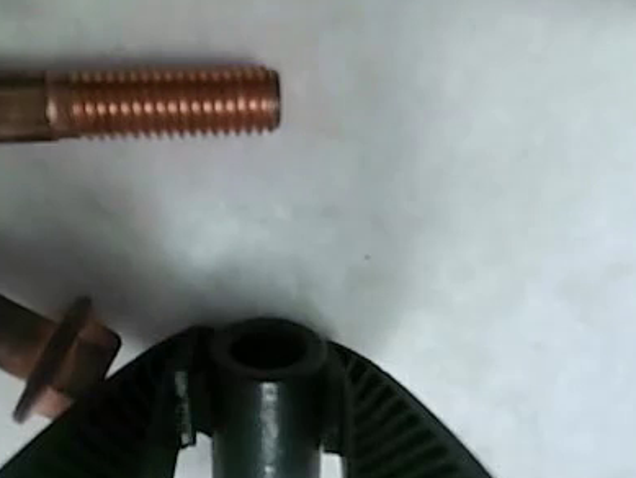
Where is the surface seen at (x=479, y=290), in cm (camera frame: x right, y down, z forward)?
(2.9, 0.9, 13.5)

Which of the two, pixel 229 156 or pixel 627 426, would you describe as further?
pixel 627 426

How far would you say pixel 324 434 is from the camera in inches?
4.89

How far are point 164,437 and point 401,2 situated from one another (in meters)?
0.07

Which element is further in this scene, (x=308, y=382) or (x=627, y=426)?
(x=627, y=426)

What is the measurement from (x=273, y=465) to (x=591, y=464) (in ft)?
0.23

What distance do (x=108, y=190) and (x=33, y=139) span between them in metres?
0.02

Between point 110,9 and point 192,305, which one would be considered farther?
point 192,305

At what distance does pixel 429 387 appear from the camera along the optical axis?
5.65 inches

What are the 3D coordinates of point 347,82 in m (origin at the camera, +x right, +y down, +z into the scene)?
(0.005, -0.025, 0.117)

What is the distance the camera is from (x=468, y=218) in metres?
0.13

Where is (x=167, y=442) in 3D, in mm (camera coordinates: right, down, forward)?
(-22, 30, 108)

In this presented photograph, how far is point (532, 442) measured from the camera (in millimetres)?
150

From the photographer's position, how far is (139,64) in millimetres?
114

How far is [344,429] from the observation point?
0.358 feet

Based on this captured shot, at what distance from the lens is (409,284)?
13.3 centimetres

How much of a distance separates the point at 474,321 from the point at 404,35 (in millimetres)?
54

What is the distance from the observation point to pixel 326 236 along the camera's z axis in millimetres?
128

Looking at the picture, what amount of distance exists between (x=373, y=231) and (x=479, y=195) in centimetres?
1.9

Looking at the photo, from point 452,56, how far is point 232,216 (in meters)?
0.04

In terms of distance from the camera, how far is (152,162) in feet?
0.40
